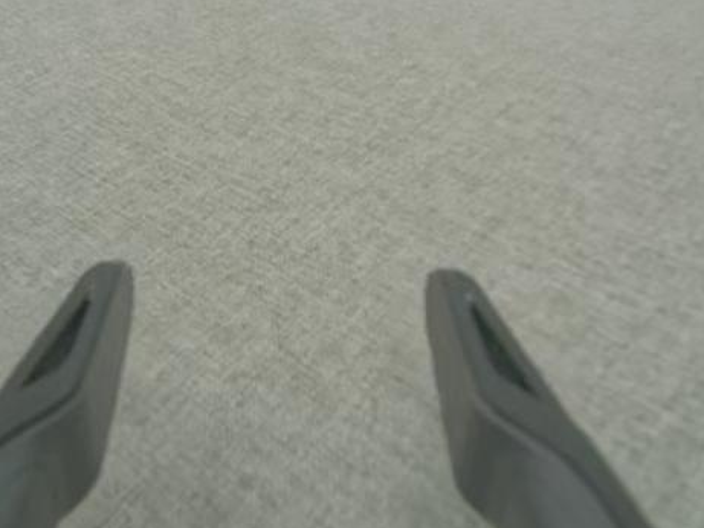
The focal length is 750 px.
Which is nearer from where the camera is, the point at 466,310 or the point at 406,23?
the point at 466,310

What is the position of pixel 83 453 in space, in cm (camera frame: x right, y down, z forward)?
(-3.0, 2.1, 8.1)

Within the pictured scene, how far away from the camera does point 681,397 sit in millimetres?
119

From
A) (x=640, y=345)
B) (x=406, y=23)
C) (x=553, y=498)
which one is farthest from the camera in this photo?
(x=406, y=23)

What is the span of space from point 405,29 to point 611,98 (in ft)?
0.222

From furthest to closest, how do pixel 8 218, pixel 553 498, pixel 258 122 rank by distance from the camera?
pixel 258 122 → pixel 8 218 → pixel 553 498

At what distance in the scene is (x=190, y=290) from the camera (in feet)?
0.458

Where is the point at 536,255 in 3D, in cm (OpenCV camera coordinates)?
(3.4, -0.2, 14.5)

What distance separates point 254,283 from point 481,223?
0.047 meters

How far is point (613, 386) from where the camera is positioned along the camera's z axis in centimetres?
12.1

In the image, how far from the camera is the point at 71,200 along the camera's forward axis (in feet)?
0.532

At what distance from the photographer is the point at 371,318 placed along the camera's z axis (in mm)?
133

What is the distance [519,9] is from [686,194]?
109 mm

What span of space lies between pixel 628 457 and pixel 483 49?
0.452ft

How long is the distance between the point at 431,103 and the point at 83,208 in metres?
0.089

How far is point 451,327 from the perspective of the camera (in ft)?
0.317

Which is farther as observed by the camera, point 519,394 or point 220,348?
point 220,348

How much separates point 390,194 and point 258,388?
57 millimetres

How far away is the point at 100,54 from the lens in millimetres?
219

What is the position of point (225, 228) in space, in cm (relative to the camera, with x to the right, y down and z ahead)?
(-2.7, -0.8, 15.4)

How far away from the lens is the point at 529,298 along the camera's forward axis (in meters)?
0.136

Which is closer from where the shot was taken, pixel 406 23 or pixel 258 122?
pixel 258 122

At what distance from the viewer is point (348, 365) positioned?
4.92 inches
